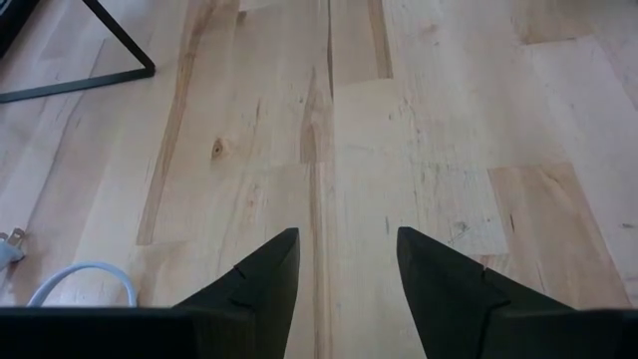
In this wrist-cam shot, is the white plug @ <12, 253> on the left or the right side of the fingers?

left

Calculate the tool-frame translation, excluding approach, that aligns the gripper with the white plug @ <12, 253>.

214 millimeters left and 61 millimeters down

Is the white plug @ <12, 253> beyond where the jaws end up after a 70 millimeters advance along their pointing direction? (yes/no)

yes

